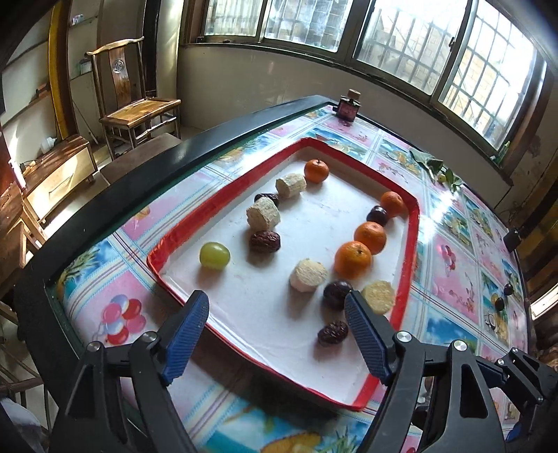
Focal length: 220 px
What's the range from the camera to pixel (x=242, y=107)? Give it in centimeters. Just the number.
142.5

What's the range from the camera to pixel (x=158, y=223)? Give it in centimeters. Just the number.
20.5

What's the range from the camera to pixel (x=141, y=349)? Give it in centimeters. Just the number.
6.1

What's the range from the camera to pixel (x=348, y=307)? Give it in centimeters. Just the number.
10.6

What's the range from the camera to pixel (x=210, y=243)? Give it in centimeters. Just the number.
17.6

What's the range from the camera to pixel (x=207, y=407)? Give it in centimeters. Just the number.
11.0

